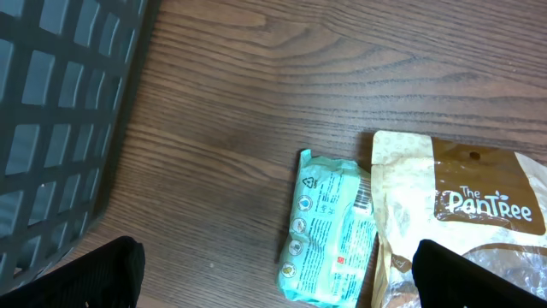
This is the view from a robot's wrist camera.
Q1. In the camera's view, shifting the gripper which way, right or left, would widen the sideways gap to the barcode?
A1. left

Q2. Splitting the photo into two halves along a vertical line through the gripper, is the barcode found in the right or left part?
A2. right

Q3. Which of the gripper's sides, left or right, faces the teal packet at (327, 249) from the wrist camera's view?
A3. right

